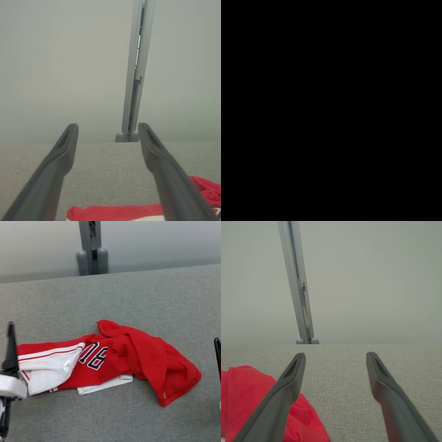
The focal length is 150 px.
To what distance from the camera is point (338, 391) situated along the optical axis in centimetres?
27.0

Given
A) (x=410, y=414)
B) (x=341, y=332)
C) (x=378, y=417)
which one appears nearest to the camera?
(x=410, y=414)

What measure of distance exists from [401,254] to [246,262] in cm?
60.8

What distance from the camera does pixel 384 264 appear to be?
0.579 meters

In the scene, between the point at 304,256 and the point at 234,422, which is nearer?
the point at 234,422

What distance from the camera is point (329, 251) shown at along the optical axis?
59.2cm

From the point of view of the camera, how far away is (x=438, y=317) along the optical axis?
0.627 metres

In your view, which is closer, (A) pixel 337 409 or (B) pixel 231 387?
(B) pixel 231 387

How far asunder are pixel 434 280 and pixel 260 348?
0.660 m

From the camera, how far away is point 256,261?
63.8cm

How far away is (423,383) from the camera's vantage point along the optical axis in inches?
11.03

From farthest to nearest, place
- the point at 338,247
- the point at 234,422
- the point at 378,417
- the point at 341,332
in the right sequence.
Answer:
the point at 341,332 → the point at 338,247 → the point at 378,417 → the point at 234,422

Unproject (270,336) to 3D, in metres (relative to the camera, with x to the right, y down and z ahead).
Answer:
(-0.319, 0.029, 0.794)

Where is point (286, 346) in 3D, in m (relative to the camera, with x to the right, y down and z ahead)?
(-0.137, 0.046, 0.463)

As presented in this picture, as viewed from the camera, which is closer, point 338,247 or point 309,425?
point 309,425

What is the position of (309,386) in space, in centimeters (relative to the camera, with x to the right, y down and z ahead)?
(-4.3, 10.7, 28.4)

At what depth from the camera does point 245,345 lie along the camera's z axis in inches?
18.99

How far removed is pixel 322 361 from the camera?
0.364 metres

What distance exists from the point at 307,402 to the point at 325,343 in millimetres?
539

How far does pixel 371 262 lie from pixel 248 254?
0.488 metres

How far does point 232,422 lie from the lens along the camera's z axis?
0.553 ft

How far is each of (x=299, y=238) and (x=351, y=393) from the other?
58.2 cm

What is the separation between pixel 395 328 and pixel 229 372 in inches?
25.33
